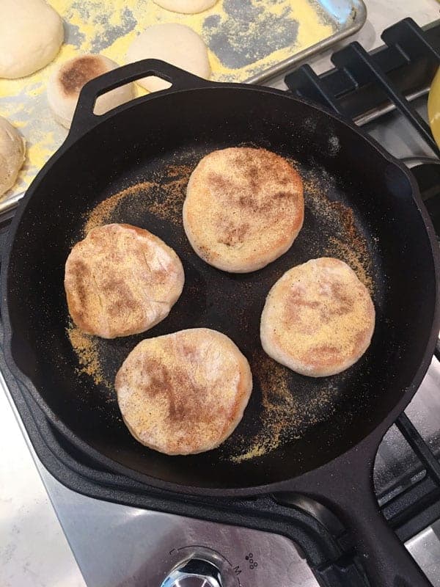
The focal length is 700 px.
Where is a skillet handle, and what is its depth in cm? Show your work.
Location: (120, 80)
Endpoints: (75, 111), (211, 81)
Size in pixels = √((211 - 75)² + (111 - 81)²) = 139 px
Actual size ≈ 10.1 cm
Distance from the camera = focal length × actual size / size in pixels = 700 × 10.1 / 139 = 50.9 cm
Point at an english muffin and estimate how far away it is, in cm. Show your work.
Location: (183, 391)
Endpoints: (123, 416), (248, 365)
Size in pixels = √((248 - 123)² + (416 - 365)²) = 135 px
Actual size ≈ 9.2 cm
Distance from the camera = focal length × actual size / size in pixels = 700 × 9.2 / 135 = 47.7 cm
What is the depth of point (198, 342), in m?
0.48
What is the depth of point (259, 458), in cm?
49.3
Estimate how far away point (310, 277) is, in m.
0.50
